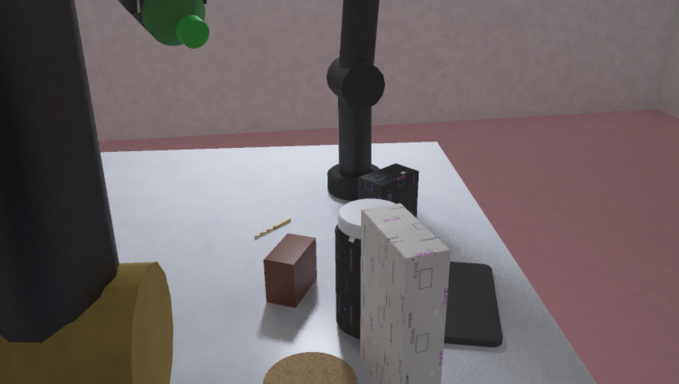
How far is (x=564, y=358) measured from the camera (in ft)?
1.97

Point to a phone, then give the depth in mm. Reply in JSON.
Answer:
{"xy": [472, 306], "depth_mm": 669}

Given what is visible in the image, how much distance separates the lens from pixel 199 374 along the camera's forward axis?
584mm

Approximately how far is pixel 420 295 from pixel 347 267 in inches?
5.24

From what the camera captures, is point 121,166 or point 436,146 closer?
point 121,166

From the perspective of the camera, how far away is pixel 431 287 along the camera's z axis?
18.80 inches

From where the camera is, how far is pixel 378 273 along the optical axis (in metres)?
0.52

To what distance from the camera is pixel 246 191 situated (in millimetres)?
984

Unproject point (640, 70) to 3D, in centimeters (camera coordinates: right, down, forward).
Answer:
(211.3, -85.8, 424.5)

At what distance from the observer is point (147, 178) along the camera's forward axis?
104.1cm

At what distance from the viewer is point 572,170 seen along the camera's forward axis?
3.33 m

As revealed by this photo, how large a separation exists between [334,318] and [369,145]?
1.144 feet

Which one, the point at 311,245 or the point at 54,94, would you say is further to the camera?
the point at 311,245

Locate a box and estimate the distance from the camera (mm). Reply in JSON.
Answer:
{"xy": [402, 297], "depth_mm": 475}

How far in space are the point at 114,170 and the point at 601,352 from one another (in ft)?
5.22

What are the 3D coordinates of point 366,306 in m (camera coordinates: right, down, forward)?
(0.025, 0.107, 0.563)

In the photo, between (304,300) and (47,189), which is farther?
(304,300)

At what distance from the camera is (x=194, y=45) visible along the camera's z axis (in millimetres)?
608

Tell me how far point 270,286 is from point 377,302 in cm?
18.8
